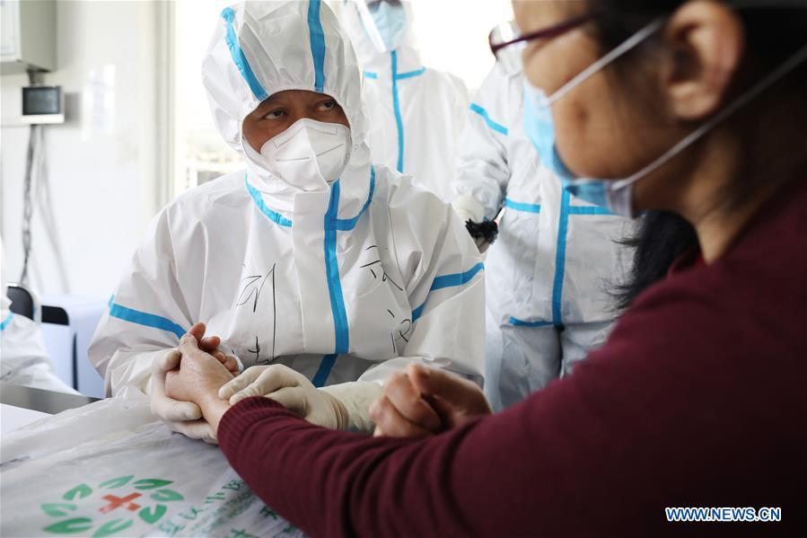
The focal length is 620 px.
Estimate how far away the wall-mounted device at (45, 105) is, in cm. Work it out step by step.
Opposite edges: (21, 105), (64, 105)
Real span ~ 21.5 cm
Span in the image = 64 - 21 = 43 px
Depth = focal length * real span / span in the image = 620 * 21.5 / 43 = 310.0 cm
